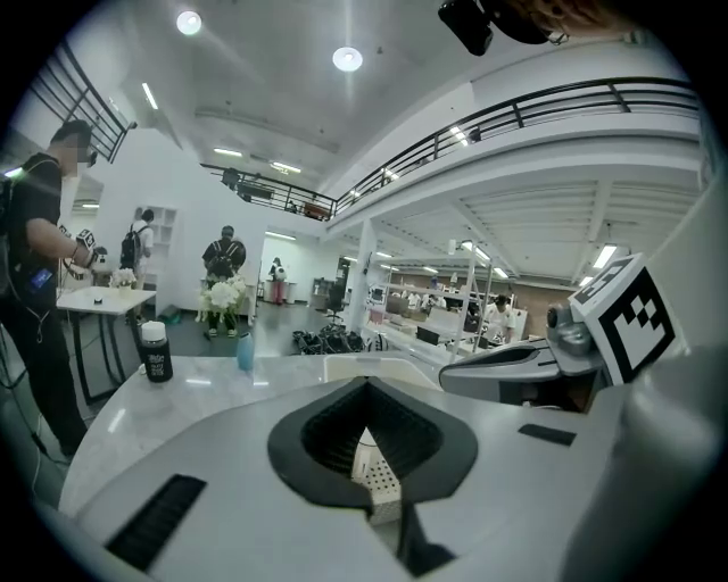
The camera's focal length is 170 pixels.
Depth estimate for the basket near 365,367, please. Use m.
Answer: about 0.46 metres
Nearer to camera: pixel 383,448, or pixel 381,150?
Answer: pixel 383,448
What depth would a depth sensor at the camera report for pixel 373,282, in m?
Answer: about 3.16 metres
